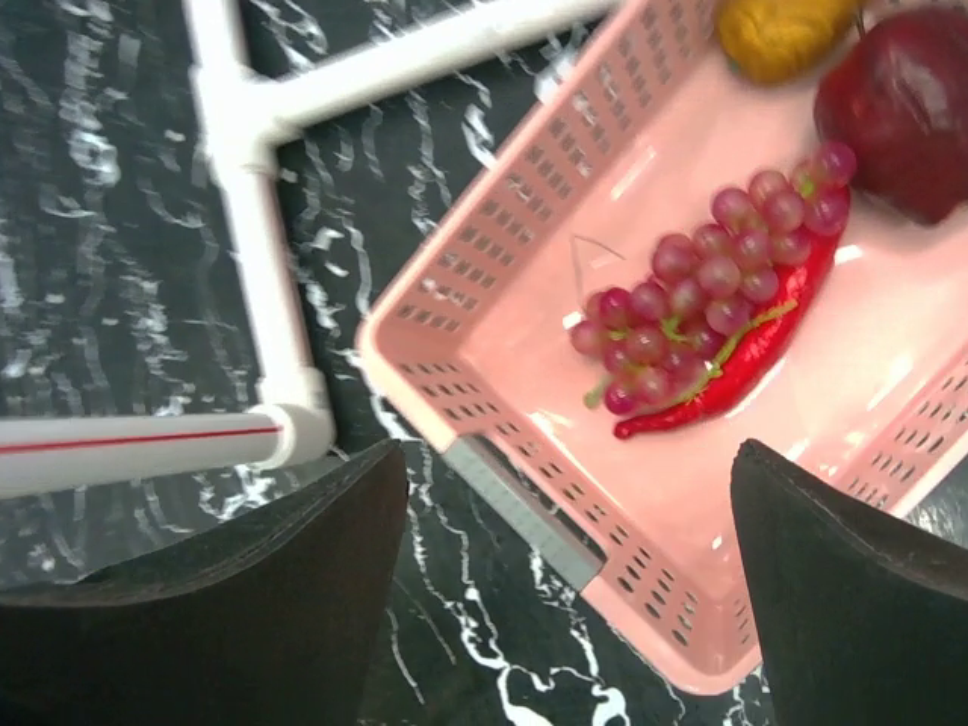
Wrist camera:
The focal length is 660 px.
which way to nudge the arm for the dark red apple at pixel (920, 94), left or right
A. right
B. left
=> A
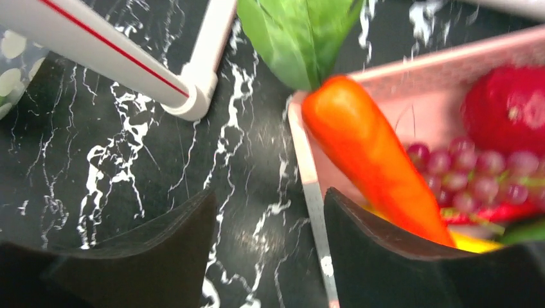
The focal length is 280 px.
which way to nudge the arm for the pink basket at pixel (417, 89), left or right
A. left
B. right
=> B
